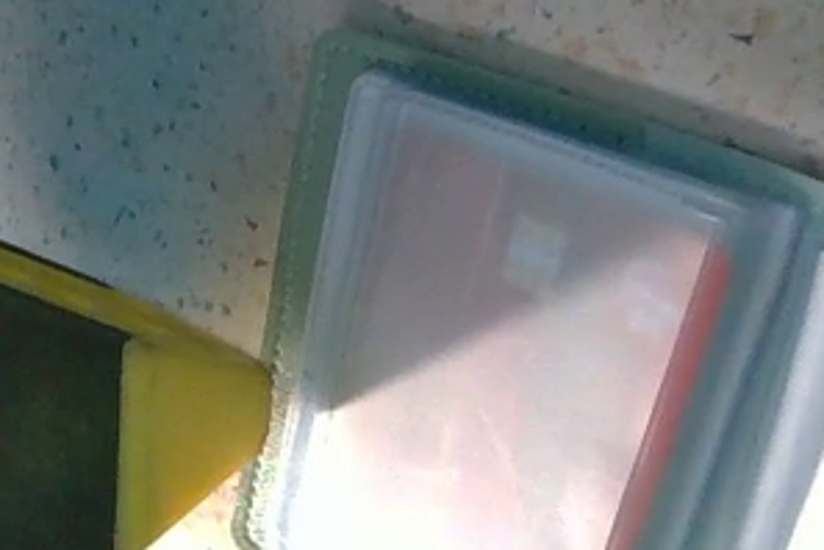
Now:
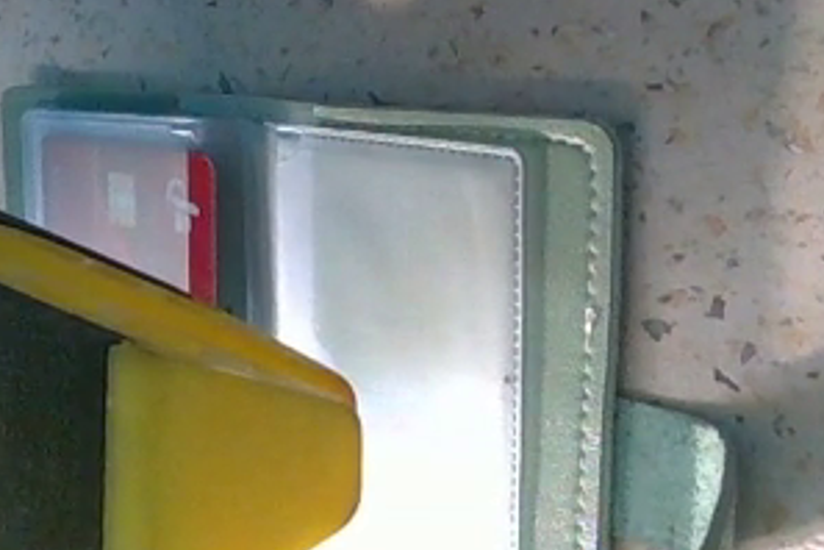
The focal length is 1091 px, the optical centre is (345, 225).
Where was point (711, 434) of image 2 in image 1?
out of view
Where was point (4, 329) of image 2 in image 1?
moved
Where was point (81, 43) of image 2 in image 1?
[462, 3]
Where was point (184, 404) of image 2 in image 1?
moved
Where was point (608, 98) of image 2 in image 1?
out of view
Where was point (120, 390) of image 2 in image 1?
moved
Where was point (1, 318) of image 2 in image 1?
moved
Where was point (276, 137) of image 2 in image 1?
out of view
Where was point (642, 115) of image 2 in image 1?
out of view
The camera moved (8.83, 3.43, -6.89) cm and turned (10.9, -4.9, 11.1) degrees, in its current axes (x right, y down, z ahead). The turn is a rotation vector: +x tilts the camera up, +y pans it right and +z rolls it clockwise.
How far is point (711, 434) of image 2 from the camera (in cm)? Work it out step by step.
Same point in image 1: out of view, so can't triangulate
Depth ≈ 14.9 cm
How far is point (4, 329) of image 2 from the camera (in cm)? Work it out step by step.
Same point in image 1: it moved, so can't triangulate
Depth ≈ 11.0 cm
